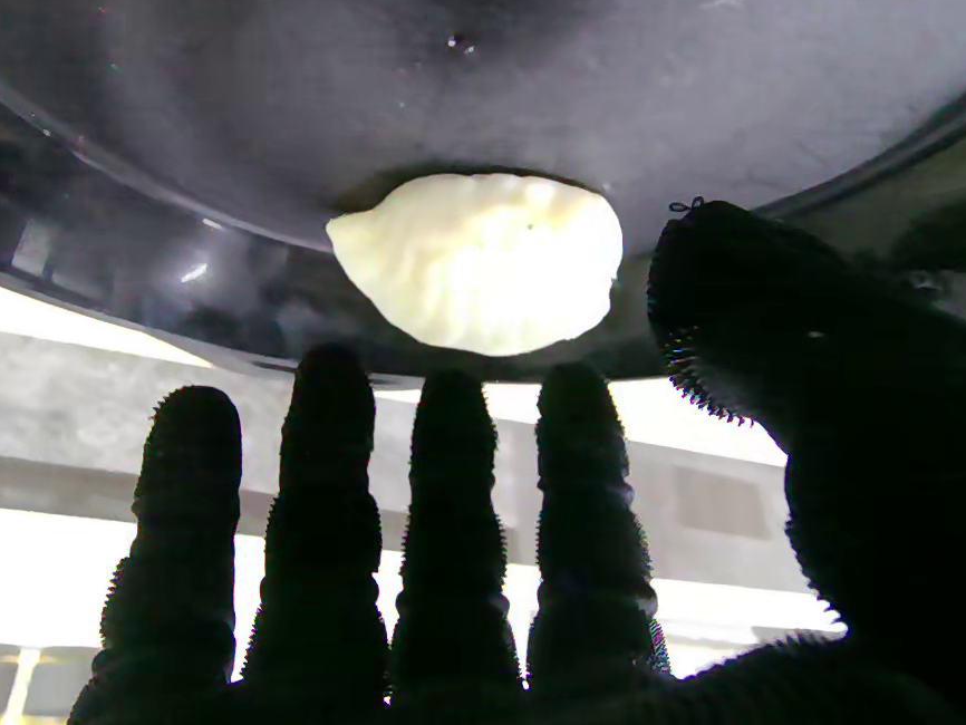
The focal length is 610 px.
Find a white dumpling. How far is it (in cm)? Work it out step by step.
Location: (483, 254)
Edge pixels: (474, 176), (474, 351)
Apparent size = 351 - 176 = 175 px
Actual size ≈ 3.9 cm
Distance = focal length · actual size / apparent size = 610 · 3.9 / 175 = 13.6 cm
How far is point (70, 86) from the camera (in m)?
0.12
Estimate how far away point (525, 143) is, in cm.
12.6
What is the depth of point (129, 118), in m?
0.12
